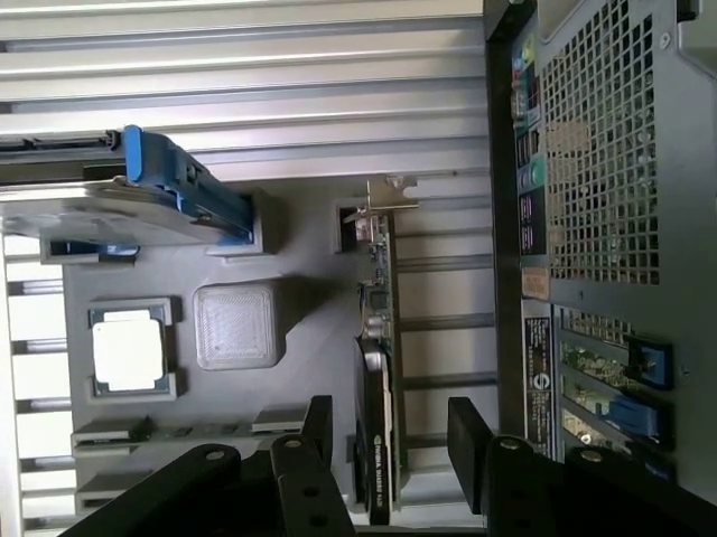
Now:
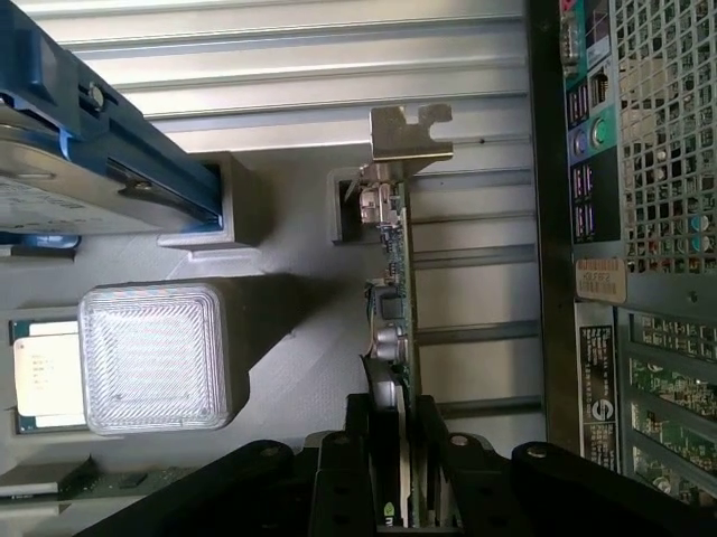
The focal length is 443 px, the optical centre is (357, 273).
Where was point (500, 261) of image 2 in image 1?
[466, 267]
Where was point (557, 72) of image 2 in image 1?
[509, 122]
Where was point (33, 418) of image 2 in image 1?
[106, 384]
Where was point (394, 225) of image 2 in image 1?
[381, 243]
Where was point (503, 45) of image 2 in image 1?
[472, 98]
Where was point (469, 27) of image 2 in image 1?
[444, 83]
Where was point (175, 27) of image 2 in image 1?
[213, 81]
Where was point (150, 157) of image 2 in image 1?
[216, 200]
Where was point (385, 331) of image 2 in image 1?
[374, 317]
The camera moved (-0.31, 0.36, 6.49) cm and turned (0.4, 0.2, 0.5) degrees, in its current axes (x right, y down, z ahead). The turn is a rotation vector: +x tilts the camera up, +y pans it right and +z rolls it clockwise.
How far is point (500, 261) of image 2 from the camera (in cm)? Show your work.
Match in image 1: (466, 267)
Lens distortion: small
Without the rotation = (466, 267) rotated by (-0.4, -0.2, -0.5) degrees = (464, 269)
Disparity in x = 464 - 500 = -36 px
Pixels from centre = 464 - 357 = 107 px
Depth = (focal length * move right - pixels from centre * move ahead) / disparity = (443 * (-0.31) - 107 * 6.49) / (-36) = (-137.33 - 694.43) / (-36) = -831.76 / (-36) = 23.1 cm
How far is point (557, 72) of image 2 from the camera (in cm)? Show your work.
Match in image 1: (509, 122)
Lens distortion: small
Without the rotation = (509, 122) rotated by (-0.4, -0.2, -0.5) degrees = (506, 124)
Disparity in y = 124 - 72 = 52 px
Pixels from centre = 124 - 273 = -149 px
Depth = (focal length * move down - pixels from centre * move ahead) / disparity = (443 * 0.36 - (-149) * 6.49) / 52 = (159.48 - (-967.01)) / 52 = 1126.49 / 52 = 21.7 cm
